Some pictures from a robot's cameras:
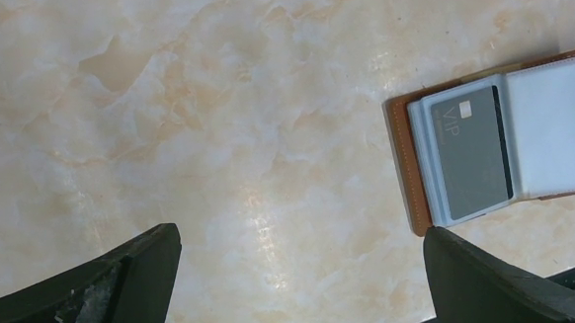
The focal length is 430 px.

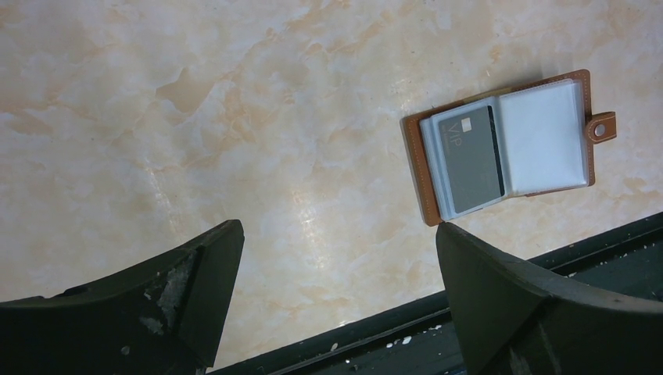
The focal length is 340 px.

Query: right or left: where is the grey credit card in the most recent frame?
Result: right
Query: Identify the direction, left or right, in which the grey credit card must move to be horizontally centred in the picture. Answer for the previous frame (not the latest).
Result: left
